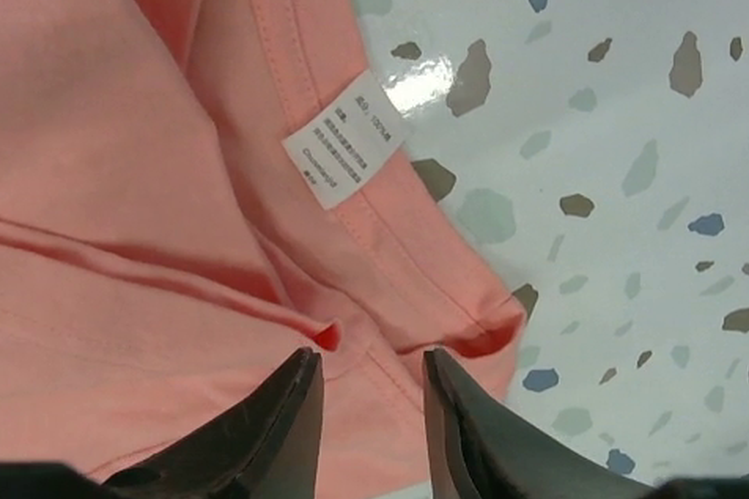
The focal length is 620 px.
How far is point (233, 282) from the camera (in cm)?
19.0
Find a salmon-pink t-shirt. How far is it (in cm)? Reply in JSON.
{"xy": [99, 249], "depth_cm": 17.8}
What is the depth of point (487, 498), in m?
0.070
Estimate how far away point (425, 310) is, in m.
0.221
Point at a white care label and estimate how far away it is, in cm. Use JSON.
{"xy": [340, 150], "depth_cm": 18.3}
